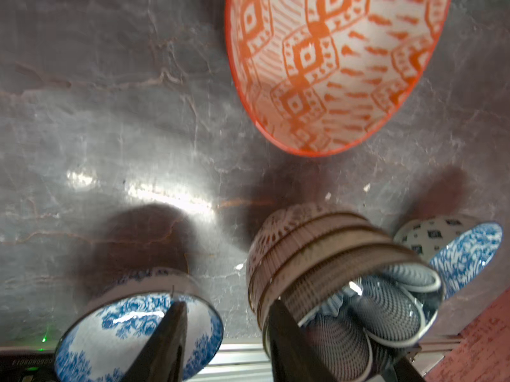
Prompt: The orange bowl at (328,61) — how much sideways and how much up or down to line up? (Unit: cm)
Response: 7.0 cm to the right, 9.5 cm up

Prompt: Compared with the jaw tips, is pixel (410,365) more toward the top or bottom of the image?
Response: bottom

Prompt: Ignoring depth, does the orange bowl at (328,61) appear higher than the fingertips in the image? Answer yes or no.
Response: yes

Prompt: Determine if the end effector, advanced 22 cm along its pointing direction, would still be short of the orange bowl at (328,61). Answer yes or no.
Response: no

